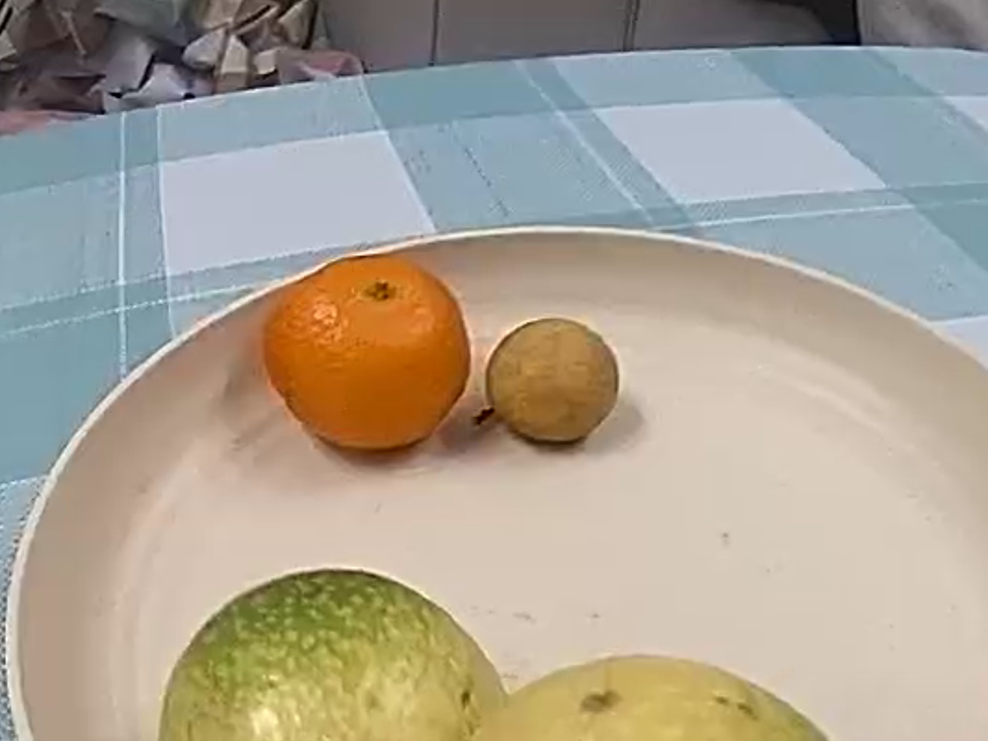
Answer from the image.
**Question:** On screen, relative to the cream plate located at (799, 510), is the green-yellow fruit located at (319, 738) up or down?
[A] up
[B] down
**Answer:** [B]

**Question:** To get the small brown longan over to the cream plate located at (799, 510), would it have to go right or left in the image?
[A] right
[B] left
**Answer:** [A]

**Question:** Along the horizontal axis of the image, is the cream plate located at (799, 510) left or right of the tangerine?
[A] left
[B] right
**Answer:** [B]

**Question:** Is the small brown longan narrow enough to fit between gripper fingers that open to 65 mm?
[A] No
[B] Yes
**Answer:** [B]

